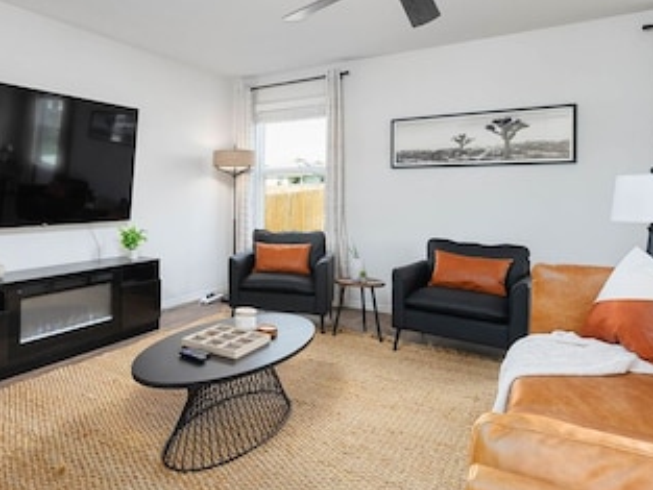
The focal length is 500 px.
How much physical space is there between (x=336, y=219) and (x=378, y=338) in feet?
4.54

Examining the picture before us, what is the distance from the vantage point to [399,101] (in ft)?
16.3

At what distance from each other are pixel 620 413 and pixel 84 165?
3278mm

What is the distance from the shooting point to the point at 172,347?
240 cm

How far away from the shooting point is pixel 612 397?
210 cm

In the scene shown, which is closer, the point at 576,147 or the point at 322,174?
the point at 576,147

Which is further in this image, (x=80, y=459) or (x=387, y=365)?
(x=387, y=365)

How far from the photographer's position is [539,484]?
3.19ft

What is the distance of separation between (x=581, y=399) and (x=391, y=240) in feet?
10.1

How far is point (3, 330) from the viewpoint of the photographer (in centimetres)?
269

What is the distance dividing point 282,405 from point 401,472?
2.30ft

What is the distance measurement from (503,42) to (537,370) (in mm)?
3241

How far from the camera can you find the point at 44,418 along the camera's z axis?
2323mm

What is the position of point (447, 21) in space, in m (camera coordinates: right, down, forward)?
(0.88, -1.76, 4.13)

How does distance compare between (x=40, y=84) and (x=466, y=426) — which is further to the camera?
(x=40, y=84)

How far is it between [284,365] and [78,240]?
188 centimetres

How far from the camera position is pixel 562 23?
4.40m

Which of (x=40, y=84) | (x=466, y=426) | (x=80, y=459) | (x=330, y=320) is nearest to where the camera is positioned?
(x=80, y=459)

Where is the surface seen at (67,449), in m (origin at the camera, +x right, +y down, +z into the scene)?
(-1.14, 0.90, 2.08)

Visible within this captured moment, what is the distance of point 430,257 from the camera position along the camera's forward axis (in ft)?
14.7

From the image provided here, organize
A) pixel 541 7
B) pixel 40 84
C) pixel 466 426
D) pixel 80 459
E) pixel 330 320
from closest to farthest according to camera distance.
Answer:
1. pixel 80 459
2. pixel 466 426
3. pixel 40 84
4. pixel 541 7
5. pixel 330 320

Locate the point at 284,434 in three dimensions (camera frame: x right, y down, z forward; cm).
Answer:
(-23, 87, 247)

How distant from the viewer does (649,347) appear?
2471 mm
